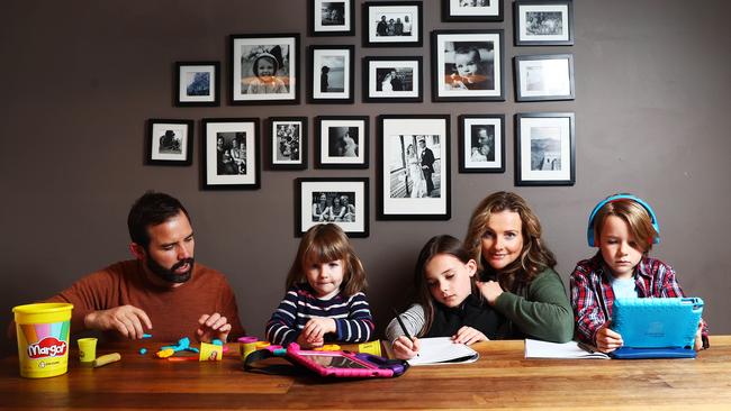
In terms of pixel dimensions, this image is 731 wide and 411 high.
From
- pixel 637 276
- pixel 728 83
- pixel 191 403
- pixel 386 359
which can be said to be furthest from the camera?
pixel 728 83

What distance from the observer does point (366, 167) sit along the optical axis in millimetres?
2684

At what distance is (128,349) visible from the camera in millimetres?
1698

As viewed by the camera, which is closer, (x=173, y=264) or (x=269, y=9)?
(x=173, y=264)

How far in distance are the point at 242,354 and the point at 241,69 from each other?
153cm

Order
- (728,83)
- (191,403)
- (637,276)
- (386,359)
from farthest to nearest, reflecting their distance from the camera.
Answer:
(728,83) → (637,276) → (386,359) → (191,403)

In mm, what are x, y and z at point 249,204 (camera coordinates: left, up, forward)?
(536, 3, 2703)

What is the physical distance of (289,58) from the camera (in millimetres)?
2686

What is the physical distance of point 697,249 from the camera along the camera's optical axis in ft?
8.64

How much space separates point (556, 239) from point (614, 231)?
0.67 m

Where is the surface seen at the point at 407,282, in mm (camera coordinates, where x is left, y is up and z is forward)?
(-192, -350, 2666)

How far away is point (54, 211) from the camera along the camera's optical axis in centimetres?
275

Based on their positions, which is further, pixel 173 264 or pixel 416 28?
pixel 416 28

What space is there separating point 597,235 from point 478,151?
748 mm

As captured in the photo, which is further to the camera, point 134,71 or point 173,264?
point 134,71

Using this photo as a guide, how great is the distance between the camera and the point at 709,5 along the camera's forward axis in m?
2.65

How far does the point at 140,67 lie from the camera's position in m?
2.74

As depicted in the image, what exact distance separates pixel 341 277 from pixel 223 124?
1043mm

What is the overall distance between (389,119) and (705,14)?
1507mm

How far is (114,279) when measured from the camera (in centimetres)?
219

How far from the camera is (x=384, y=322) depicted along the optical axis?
2676 mm

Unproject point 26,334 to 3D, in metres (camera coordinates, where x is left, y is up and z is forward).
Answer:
(0.83, -0.32, 1.44)

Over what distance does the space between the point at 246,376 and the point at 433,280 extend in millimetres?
854
